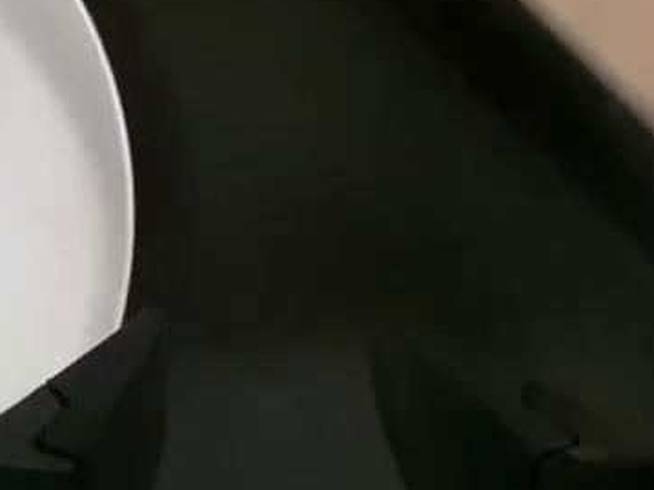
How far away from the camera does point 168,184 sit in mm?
200

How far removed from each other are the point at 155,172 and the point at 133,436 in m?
0.138

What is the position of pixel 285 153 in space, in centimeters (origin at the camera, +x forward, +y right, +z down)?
(19.8, -1.5, -3.0)

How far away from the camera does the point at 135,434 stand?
0.077 meters

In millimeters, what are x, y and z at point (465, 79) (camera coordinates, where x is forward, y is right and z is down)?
(196, 42, -52)

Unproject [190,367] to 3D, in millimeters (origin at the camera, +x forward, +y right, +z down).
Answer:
(203, -48, 43)

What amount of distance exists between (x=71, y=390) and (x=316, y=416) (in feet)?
0.473

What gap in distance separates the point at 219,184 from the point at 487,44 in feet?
0.314

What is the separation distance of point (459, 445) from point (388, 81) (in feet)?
0.464

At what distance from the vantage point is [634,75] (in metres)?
0.208

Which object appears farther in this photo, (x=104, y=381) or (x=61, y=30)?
(x=61, y=30)

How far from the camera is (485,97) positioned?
19.7 centimetres

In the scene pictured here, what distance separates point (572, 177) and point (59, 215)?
171 mm

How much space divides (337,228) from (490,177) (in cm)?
5.1

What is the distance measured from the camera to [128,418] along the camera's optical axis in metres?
0.073

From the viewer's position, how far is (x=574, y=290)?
0.204m

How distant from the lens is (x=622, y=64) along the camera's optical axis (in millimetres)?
208

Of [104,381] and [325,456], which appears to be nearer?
[104,381]

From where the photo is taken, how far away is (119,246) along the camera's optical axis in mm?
193

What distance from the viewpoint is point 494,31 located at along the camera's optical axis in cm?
19.4
